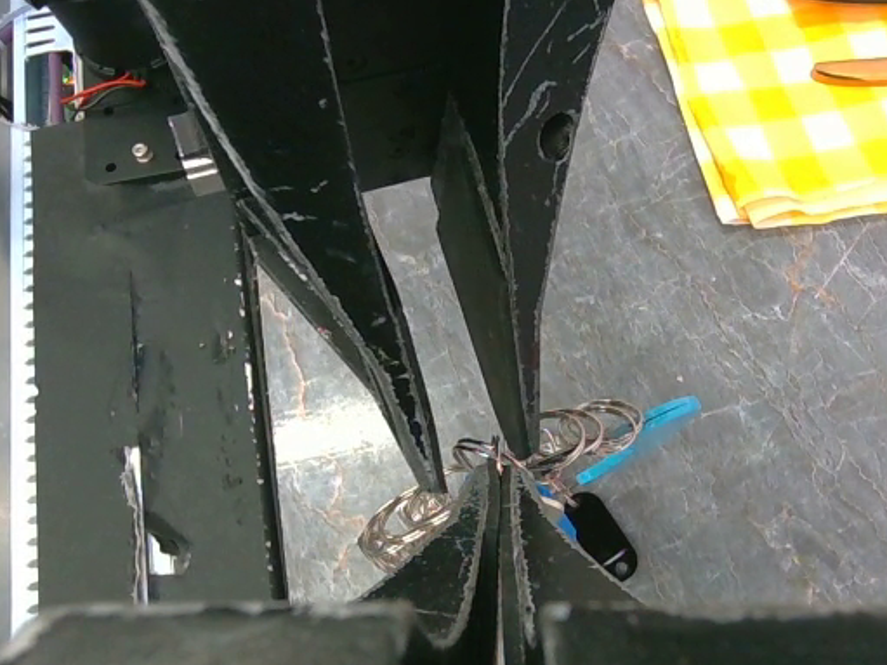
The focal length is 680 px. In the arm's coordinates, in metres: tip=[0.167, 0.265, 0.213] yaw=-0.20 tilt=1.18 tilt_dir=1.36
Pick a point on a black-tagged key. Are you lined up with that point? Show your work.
Black-tagged key: pixel (601, 535)
Spot straight below the gripper: (501, 557)
Offset right in the picture ≈ 0.049 m
Offset up in the picture ≈ 0.009 m
Picture right, in the arm's axes = (cos(yaw), sin(yaw)) = (cos(-0.20), sin(-0.20)) = (0.980, -0.199)
Picture up, in the arm's axes = (-sin(yaw), cos(yaw)) = (0.199, 0.980)
Move = offset right * picture right + offset up * picture up = 0.049 * (0.980, -0.199) + 0.009 * (0.199, 0.980) = (0.050, -0.001) m
New position = tip + move = (0.167, 0.265) + (0.050, -0.001) = (0.217, 0.264) m
Distance to move = sqrt(0.050^2 + (-0.001)^2) = 0.050 m
Lined up (within 0.02 m)? 0.050 >= 0.02, so no
